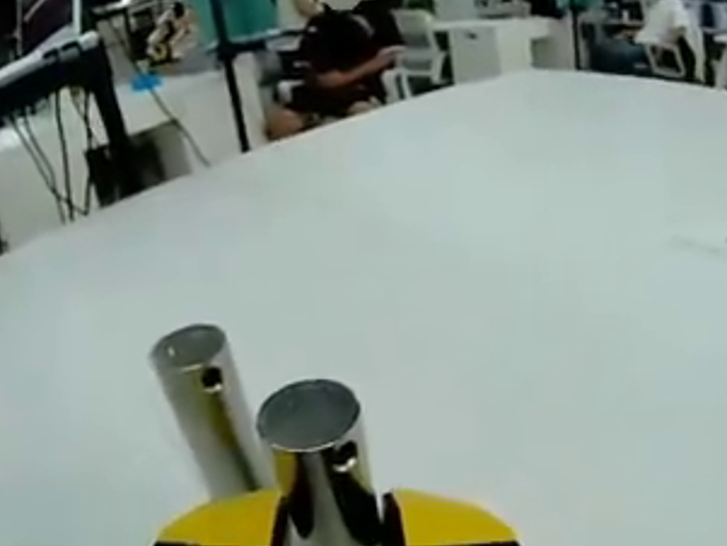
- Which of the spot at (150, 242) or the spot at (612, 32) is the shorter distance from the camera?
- the spot at (150, 242)
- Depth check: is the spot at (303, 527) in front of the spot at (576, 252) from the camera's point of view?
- yep
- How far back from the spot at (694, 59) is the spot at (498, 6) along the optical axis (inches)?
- approximately 36 in
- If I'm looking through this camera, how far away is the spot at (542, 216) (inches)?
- approximately 12 in
